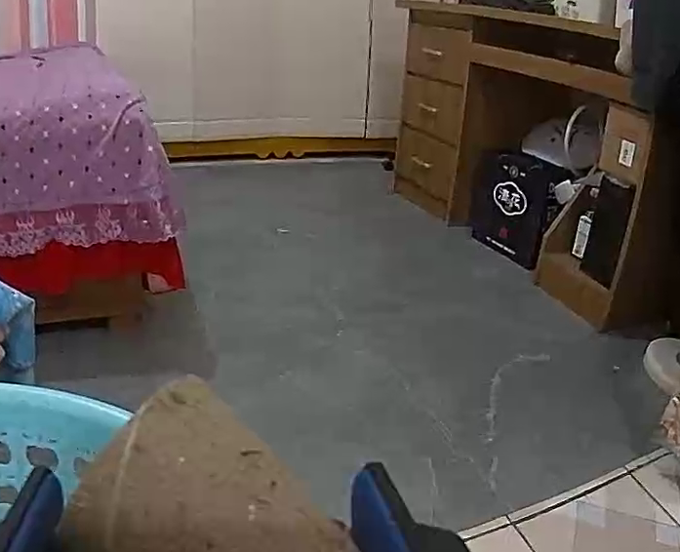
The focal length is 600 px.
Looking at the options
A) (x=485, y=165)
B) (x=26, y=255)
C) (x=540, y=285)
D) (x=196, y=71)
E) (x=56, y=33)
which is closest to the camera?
(x=26, y=255)

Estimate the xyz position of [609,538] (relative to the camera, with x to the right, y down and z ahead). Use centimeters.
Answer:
(44.9, 39.4, 82.2)

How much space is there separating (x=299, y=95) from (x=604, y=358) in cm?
175.7

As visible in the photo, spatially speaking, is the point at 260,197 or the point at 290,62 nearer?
the point at 260,197

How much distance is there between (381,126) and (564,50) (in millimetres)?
1295

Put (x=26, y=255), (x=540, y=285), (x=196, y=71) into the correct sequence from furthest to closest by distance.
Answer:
1. (x=196, y=71)
2. (x=540, y=285)
3. (x=26, y=255)

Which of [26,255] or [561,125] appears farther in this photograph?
[561,125]

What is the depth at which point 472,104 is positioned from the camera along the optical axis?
1865mm

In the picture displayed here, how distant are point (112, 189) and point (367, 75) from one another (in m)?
1.89

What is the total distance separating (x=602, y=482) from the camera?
0.94m

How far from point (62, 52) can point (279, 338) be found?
1544 millimetres

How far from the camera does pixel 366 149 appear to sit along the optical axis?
2776 mm

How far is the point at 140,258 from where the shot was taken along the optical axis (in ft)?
3.51

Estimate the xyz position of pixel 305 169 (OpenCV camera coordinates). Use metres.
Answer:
(-0.135, -0.447, 2.499)

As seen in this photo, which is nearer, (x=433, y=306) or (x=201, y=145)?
(x=433, y=306)

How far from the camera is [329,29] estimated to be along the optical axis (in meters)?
2.49

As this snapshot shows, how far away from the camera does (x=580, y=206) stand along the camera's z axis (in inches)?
62.63

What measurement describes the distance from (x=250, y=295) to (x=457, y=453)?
653 mm

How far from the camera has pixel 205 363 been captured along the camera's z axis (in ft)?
3.71

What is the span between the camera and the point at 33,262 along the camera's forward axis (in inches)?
39.11

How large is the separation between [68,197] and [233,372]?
44.8cm

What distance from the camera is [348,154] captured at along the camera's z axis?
2.77 m

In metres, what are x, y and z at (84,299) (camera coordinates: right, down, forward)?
(-0.498, 0.044, 1.102)
